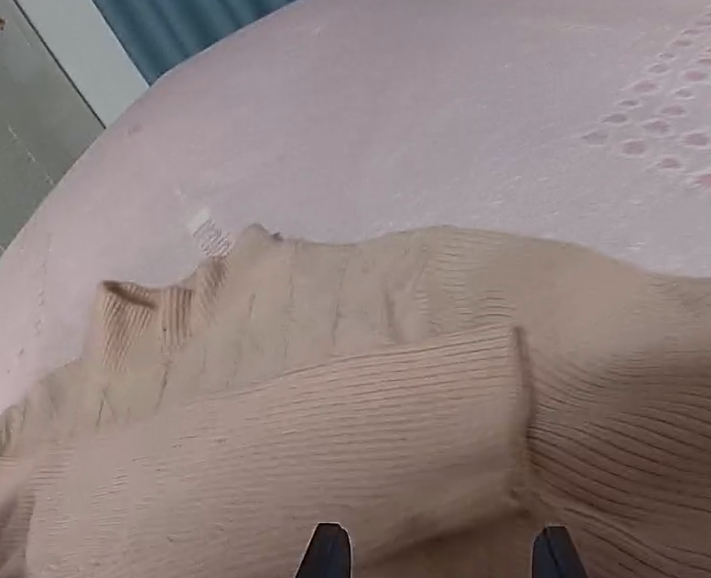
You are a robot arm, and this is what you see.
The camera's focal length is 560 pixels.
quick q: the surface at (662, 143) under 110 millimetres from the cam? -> no
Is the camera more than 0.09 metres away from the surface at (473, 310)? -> yes
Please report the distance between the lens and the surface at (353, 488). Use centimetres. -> That's 17.1 centimetres.
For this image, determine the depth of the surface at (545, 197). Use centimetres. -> 25.2 centimetres.
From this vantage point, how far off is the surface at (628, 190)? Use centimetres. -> The depth is 23.0 centimetres.
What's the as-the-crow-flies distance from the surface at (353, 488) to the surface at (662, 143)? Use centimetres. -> About 21.8 centimetres, straight-line.
